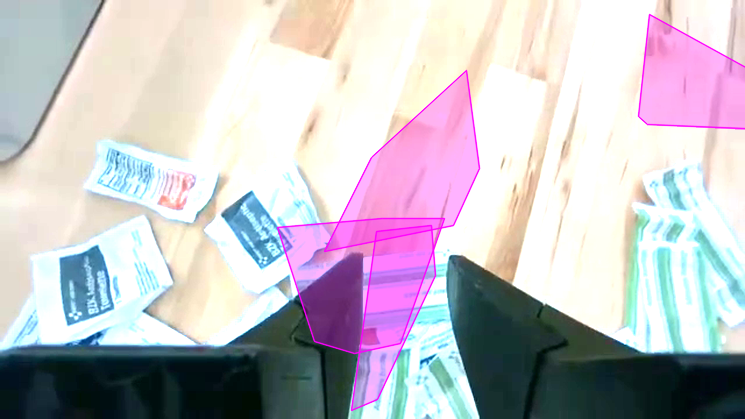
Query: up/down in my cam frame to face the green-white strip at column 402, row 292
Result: Down.
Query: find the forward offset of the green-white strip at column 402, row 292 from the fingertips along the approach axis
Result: Roughly 69 mm.
